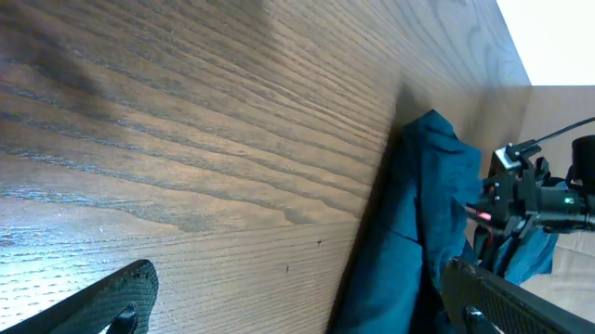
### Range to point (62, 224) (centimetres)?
12.8 cm

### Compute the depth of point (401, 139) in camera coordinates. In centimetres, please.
33.6 cm

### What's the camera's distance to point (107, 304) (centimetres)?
7.1 cm

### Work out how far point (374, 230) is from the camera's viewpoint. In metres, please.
0.299 m

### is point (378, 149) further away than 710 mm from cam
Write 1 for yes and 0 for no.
0

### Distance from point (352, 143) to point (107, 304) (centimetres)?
22.5 cm

